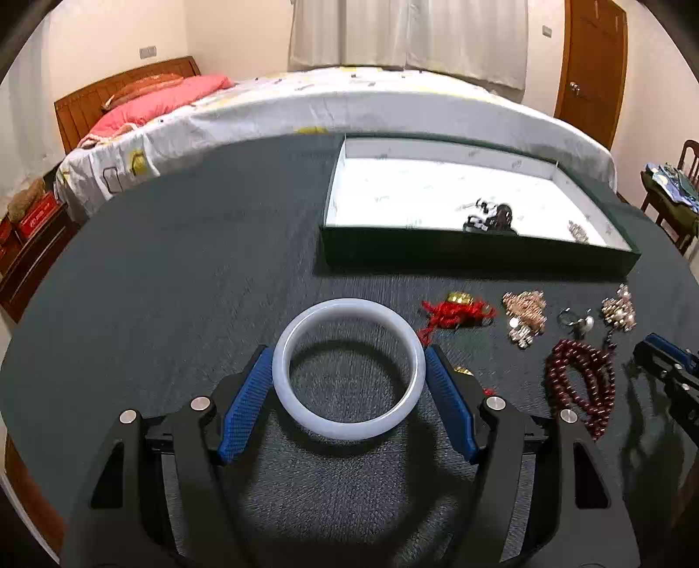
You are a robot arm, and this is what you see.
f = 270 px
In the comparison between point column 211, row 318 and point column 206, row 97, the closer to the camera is point column 211, row 318.
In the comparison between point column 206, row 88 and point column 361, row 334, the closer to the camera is point column 361, row 334.
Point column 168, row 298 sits 0.175 metres from the camera.
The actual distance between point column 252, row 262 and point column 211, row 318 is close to 0.056 metres.
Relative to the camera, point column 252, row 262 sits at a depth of 0.198 metres.
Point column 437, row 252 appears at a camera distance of 0.175 metres.
